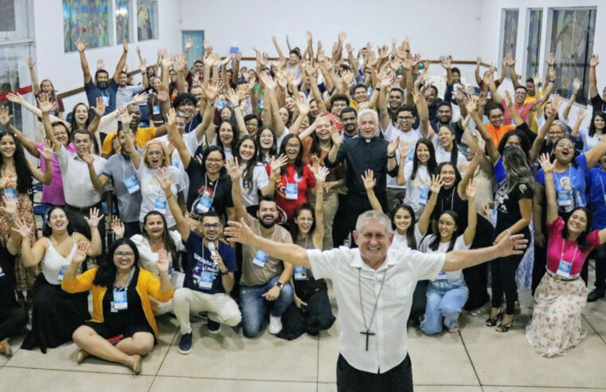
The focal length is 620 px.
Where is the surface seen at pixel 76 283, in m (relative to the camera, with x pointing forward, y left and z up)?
(4.37, 1.59, -0.61)

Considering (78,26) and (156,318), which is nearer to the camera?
(156,318)

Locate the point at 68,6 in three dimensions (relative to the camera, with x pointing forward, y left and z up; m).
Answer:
(9.67, 3.64, 2.94)

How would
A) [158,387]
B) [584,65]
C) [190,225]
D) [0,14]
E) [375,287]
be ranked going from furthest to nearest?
[584,65], [0,14], [190,225], [158,387], [375,287]

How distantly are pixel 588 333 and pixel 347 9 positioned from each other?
40.8ft

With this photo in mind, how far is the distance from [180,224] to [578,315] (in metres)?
2.97

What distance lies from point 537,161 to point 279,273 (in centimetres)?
253

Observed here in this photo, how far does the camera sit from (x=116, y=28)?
1180 centimetres

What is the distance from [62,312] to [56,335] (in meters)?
0.17

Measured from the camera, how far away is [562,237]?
4508 mm

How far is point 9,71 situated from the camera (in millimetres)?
8008

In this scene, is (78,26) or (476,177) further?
(78,26)

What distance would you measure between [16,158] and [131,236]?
1054mm

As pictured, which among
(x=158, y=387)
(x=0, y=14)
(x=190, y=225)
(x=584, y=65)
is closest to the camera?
(x=158, y=387)

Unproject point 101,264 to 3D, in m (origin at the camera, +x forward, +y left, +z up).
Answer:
(4.38, 1.42, -0.48)

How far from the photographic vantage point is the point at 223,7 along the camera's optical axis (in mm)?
15938

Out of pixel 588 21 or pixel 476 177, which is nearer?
pixel 476 177

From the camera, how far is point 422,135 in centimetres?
598

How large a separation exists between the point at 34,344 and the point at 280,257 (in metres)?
2.43

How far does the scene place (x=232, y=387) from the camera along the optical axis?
396 centimetres

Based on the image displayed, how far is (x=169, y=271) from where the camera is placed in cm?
468

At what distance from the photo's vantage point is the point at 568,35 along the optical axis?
401 inches

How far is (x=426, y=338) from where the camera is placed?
4.62 m
